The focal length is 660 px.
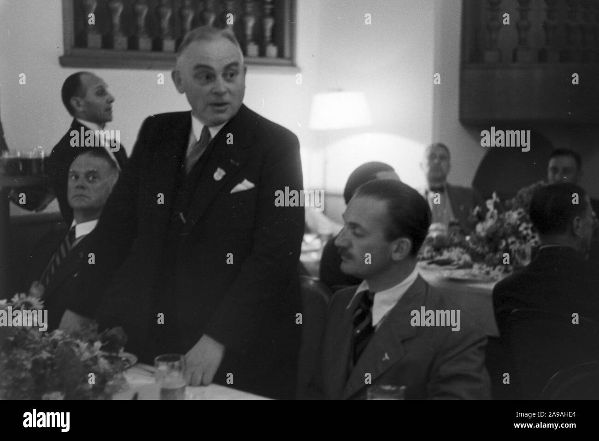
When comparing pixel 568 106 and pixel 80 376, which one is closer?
pixel 80 376

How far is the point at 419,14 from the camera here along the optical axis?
2191 millimetres

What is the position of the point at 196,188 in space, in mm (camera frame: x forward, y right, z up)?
(2078, -323, 101)

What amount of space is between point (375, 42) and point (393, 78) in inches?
5.2

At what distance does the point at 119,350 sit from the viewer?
5.76ft

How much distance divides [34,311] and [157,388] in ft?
2.34

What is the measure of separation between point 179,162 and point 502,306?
1.11m

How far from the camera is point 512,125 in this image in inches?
86.6

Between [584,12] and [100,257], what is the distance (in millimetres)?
1782

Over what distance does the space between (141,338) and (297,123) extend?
2.80ft

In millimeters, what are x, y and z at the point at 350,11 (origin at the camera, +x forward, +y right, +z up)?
(2178, 167, 684)

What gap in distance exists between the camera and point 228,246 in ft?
6.82

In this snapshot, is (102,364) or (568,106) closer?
(102,364)

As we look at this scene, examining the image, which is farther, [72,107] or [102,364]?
[72,107]

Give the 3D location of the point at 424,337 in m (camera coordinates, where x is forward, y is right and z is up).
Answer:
(1.67, 0.31, -0.29)

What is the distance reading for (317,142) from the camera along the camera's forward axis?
84.4 inches

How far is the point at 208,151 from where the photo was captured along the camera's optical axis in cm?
208

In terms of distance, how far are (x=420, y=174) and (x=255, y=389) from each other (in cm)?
88

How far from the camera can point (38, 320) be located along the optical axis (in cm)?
213

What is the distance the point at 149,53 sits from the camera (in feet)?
6.93

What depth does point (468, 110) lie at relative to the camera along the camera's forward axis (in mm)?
2178
